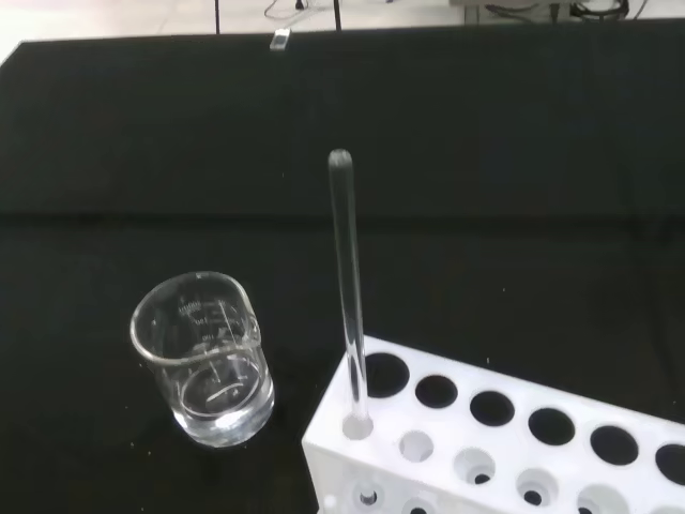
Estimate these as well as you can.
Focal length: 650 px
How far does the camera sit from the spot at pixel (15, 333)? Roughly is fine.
0.50 m.
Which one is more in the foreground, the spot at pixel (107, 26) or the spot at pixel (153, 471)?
The spot at pixel (153, 471).
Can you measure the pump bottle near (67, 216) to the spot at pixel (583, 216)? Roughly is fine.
I can't answer that: there isn't a pump bottle in the photo.
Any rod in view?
Yes.
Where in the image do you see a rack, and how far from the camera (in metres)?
(513, 471), 0.30 m
